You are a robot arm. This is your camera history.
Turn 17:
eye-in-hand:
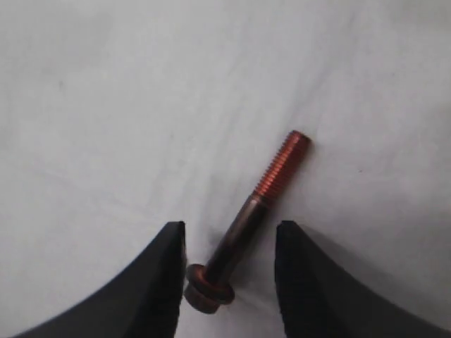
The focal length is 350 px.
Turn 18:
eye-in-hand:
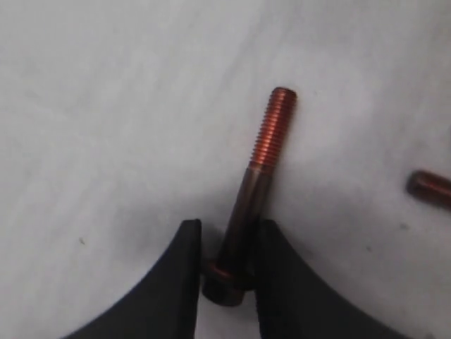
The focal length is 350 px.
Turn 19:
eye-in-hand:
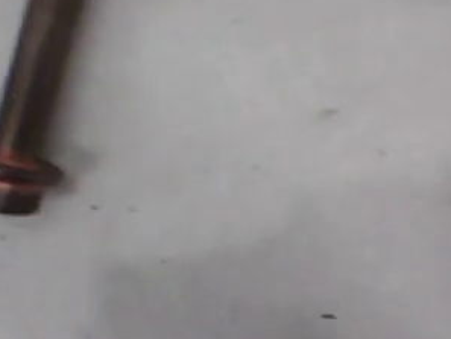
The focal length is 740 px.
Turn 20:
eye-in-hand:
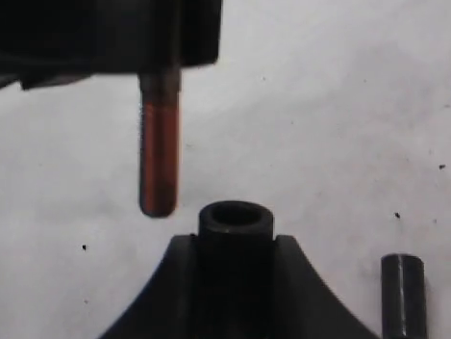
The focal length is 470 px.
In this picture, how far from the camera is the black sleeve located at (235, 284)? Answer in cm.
around 10.5 cm
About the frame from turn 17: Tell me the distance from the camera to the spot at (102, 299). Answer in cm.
around 7.1 cm
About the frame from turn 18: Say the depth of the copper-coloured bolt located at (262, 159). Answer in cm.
around 11.1 cm
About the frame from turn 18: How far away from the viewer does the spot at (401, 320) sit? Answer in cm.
around 11.8 cm
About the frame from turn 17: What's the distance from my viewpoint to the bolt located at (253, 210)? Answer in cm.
around 12.5 cm
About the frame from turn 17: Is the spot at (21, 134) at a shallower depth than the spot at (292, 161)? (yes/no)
no
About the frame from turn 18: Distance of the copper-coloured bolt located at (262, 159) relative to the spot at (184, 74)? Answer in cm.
around 4.0 cm
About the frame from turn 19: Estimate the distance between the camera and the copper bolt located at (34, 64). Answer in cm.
around 15.0 cm
